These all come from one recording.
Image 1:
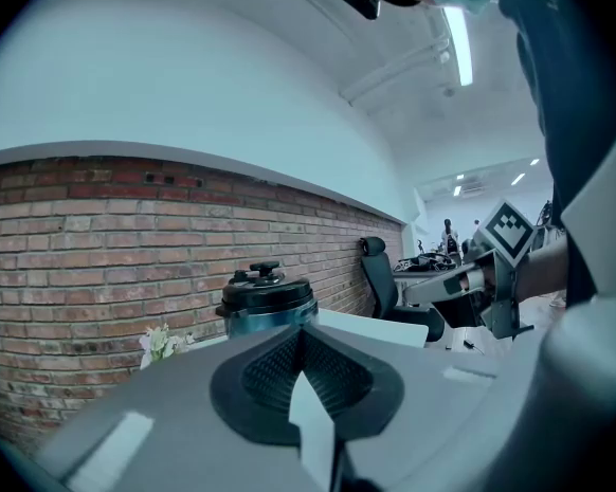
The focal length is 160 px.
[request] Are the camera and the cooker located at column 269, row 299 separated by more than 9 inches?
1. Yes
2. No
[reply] 1
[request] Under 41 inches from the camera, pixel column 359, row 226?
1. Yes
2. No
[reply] 2
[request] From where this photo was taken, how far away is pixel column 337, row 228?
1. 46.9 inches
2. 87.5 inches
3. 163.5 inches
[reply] 1
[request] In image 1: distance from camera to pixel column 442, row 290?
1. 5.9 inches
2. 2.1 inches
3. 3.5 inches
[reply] 1
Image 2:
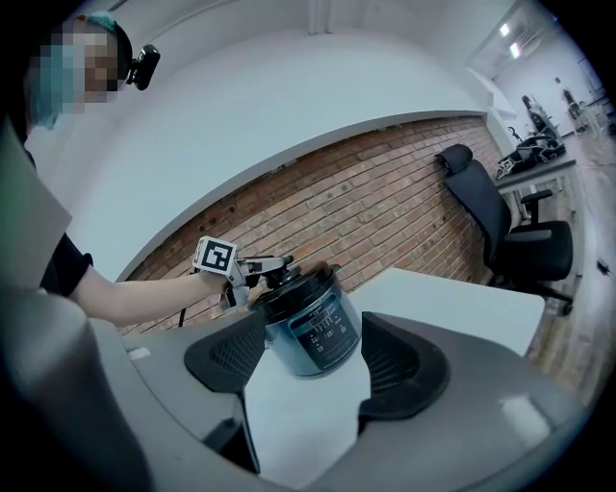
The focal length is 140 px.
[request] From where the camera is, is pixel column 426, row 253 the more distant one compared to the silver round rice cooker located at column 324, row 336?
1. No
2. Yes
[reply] 2
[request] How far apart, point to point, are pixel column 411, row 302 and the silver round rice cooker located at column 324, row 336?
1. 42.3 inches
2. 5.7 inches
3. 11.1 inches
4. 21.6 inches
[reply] 3
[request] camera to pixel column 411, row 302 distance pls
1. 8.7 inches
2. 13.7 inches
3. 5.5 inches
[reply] 2
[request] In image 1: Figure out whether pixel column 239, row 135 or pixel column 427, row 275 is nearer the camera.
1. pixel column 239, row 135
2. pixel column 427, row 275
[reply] 1
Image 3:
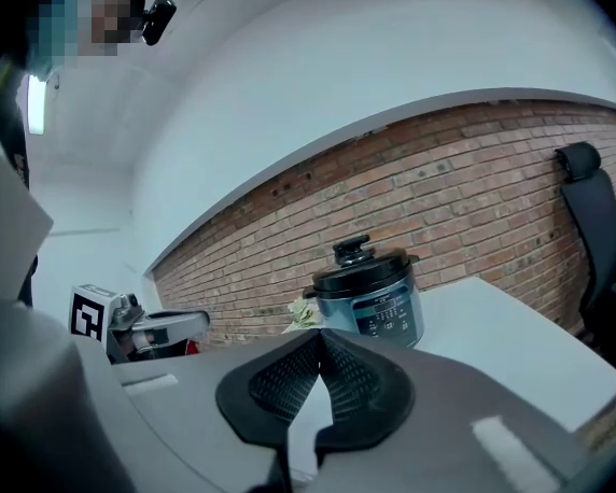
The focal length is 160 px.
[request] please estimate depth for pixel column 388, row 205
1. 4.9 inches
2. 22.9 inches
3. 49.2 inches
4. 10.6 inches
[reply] 2
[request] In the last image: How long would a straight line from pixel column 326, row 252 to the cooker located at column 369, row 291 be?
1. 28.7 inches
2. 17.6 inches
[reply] 2
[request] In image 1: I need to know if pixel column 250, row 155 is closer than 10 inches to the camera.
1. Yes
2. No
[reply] 2
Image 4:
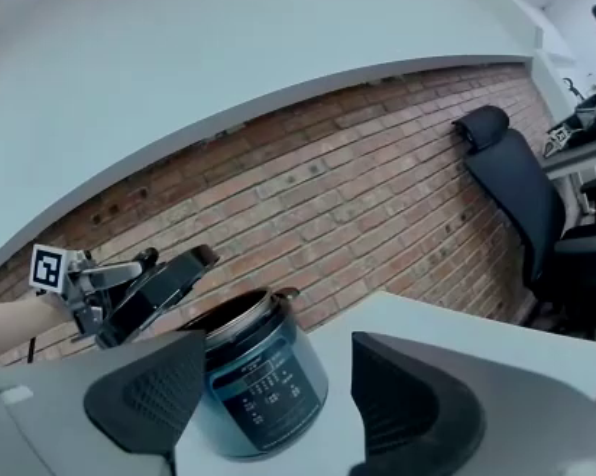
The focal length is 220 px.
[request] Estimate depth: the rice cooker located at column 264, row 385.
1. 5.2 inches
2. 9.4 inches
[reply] 2
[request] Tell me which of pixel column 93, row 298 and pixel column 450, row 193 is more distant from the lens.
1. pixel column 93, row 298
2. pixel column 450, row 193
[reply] 2
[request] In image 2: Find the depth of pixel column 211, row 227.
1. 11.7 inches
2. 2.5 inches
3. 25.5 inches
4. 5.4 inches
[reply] 3
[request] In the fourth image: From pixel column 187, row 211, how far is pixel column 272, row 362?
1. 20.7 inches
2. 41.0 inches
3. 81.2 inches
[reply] 1
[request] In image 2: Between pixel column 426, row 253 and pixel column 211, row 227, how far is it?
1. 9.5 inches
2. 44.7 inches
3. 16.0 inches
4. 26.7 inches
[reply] 2
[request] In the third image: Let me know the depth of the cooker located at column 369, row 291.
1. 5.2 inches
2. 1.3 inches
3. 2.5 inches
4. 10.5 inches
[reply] 4
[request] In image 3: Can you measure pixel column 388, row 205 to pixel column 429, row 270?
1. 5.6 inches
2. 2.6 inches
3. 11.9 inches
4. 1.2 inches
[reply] 3
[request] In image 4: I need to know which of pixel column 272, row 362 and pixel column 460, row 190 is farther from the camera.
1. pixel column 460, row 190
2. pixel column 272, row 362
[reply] 1
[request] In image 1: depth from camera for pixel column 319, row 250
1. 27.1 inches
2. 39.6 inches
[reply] 2
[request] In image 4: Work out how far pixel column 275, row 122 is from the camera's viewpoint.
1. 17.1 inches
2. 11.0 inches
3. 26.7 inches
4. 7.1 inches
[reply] 3
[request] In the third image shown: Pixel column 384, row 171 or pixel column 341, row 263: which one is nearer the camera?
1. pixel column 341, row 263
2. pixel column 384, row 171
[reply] 1
